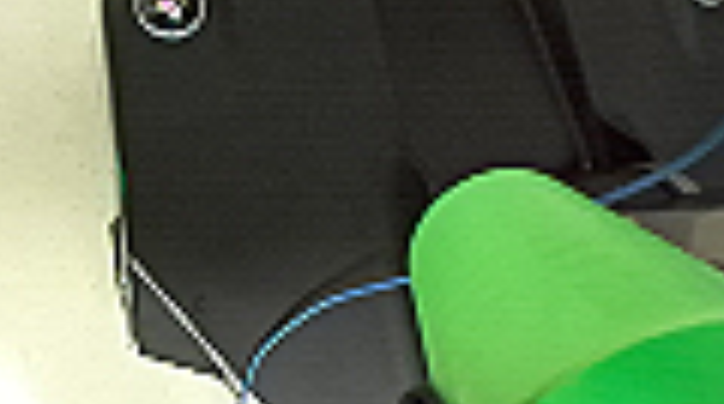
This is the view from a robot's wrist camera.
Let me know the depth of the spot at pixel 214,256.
398 mm from the camera.
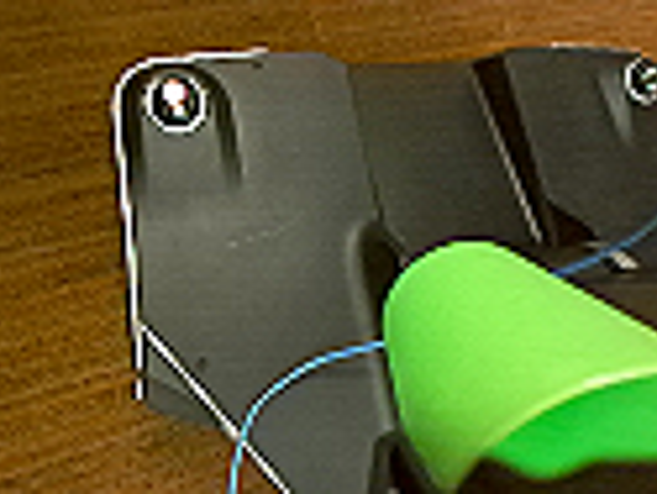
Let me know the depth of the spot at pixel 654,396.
146 mm from the camera.
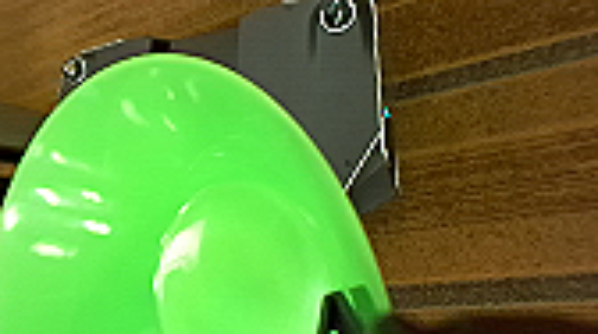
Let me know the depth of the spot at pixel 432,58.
698 mm from the camera.
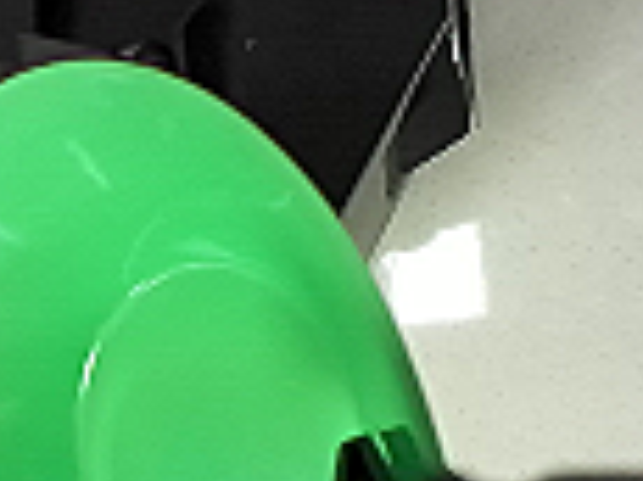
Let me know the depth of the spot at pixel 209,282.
183 mm from the camera.
